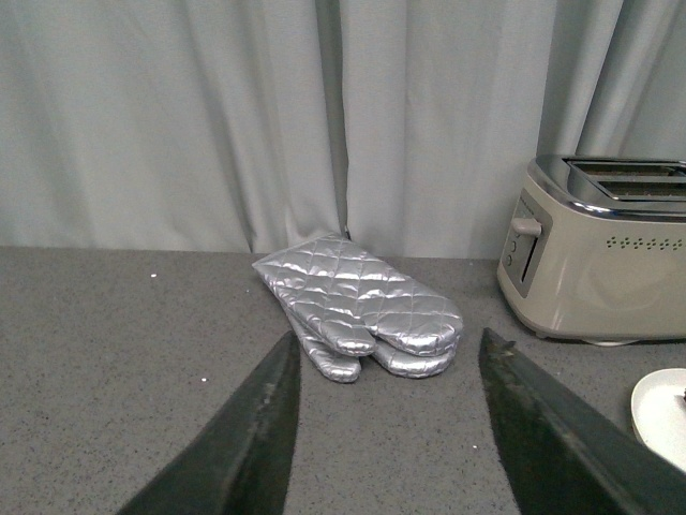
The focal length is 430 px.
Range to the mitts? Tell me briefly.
Depth: 53.0 centimeters.

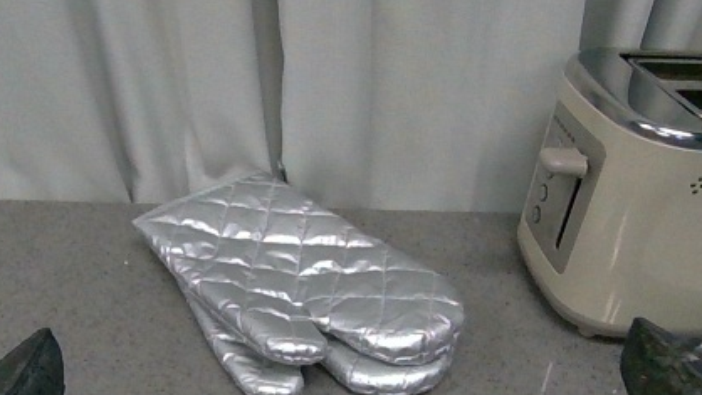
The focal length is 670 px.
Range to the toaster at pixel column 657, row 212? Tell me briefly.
Depth: 44.5 centimeters.

